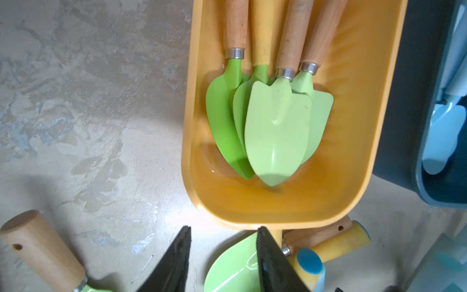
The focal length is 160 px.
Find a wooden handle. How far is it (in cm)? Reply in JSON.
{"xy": [295, 16], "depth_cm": 14.8}
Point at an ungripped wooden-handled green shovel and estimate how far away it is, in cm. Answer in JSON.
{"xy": [222, 87], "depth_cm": 16.0}
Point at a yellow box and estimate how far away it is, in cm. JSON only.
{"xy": [317, 197], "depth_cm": 15.9}
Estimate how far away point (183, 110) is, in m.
0.169
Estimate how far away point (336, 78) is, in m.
0.175
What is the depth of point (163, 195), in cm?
17.6
